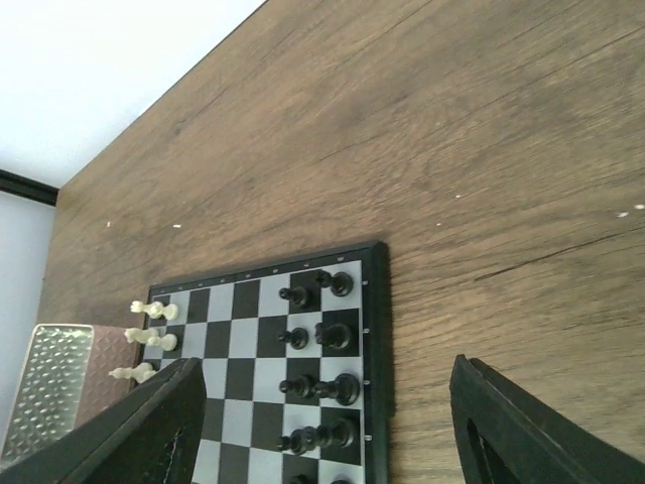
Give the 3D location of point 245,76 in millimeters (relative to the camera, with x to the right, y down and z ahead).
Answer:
(-88, -194, 457)

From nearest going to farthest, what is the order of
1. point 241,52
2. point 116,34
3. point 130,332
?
point 130,332
point 241,52
point 116,34

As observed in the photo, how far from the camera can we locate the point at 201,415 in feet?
0.315

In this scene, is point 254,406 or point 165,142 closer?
point 254,406

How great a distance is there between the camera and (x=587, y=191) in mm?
215

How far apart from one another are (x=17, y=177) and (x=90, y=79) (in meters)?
0.314

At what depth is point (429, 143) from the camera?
0.931 ft

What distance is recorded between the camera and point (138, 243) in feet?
1.655

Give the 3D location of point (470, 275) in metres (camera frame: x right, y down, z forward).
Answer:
(0.092, 0.021, 0.241)

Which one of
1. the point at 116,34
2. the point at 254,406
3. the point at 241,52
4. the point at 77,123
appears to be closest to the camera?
the point at 254,406

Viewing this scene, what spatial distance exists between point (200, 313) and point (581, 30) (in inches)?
14.09

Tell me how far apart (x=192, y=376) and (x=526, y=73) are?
271 mm

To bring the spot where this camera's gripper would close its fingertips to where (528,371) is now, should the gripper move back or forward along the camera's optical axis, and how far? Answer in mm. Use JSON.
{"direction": "forward", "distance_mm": 114}

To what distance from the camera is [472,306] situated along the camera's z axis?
23.6 cm

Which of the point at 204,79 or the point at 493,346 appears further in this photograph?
the point at 204,79

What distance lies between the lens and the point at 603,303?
0.647ft

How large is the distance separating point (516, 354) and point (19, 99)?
72.3cm

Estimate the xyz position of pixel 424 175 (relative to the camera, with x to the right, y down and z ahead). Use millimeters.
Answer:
(74, -47, 279)

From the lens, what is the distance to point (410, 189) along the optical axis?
0.284m

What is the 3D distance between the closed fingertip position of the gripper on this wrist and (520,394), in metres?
0.043

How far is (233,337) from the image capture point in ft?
1.077

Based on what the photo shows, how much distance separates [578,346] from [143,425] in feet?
0.690

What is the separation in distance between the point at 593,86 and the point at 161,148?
1.602 feet

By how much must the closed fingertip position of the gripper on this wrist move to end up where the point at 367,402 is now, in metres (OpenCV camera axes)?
(0.027, 0.065, 0.146)

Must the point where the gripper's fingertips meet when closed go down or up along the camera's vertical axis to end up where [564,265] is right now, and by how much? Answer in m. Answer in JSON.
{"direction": "up", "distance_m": 0.021}

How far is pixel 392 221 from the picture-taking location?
0.285 meters

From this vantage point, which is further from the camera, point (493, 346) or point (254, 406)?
point (254, 406)
